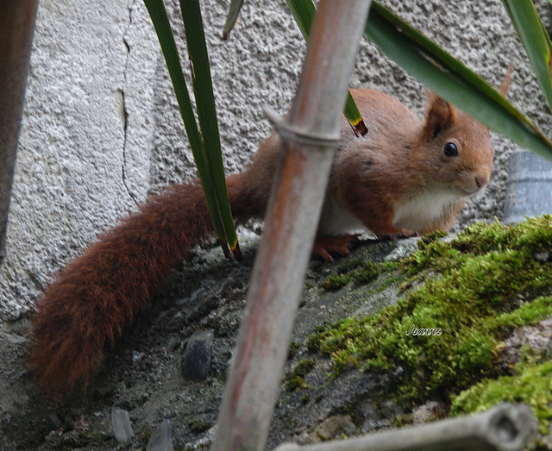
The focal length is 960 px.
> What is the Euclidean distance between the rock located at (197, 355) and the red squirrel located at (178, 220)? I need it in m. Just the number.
0.120
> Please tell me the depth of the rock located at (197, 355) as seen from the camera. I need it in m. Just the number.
0.598
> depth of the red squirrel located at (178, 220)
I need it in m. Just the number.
0.680
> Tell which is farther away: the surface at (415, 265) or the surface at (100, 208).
surface at (100, 208)
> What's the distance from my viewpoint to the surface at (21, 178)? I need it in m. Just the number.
0.663
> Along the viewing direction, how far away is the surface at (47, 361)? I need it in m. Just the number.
0.605
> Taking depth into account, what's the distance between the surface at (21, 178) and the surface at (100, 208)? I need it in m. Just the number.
0.062
